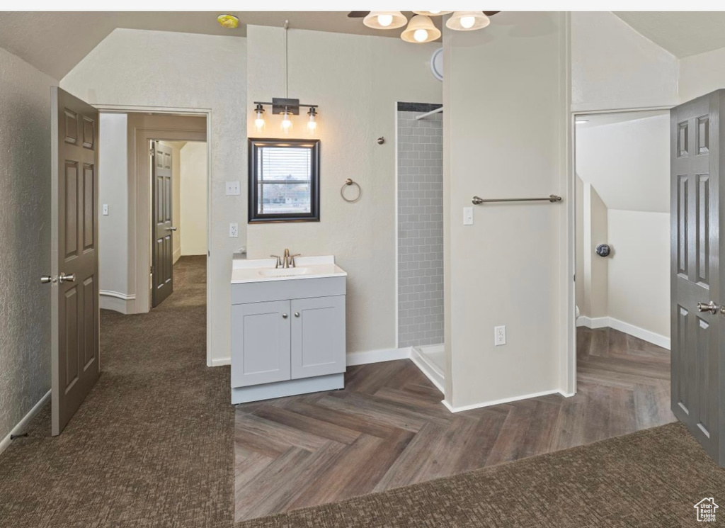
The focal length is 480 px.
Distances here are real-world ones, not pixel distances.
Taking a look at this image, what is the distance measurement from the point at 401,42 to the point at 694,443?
3337 mm

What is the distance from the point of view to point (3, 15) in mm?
2346

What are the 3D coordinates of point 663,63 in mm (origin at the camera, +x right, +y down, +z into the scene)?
(1916, -1277, 3045)

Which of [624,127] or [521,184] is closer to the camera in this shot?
[521,184]

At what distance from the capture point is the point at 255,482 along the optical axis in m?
2.30

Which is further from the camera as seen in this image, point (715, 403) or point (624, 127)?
point (624, 127)

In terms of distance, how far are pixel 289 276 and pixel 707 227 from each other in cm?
241

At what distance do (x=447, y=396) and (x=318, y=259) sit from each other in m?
1.40

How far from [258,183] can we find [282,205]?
23 cm

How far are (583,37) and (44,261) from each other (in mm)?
3820

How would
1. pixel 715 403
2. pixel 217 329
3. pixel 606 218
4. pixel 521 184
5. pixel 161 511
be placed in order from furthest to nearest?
1. pixel 606 218
2. pixel 217 329
3. pixel 521 184
4. pixel 715 403
5. pixel 161 511

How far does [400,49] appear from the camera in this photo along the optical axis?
381 centimetres

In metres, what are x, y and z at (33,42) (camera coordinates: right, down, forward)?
(-1.86, -1.25, 2.70)

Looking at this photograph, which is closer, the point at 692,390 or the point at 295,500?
the point at 295,500

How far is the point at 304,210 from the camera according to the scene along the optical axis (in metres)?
3.68

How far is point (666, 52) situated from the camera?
303 cm

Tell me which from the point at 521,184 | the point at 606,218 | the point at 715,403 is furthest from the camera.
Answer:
the point at 606,218

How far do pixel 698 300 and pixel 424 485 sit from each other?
175cm

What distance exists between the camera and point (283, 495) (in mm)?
2199

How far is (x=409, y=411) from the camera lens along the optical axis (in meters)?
3.07

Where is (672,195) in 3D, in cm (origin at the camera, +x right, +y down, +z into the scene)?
(183, -40, 283)

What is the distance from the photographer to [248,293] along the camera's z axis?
308 cm

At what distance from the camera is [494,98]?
299 centimetres
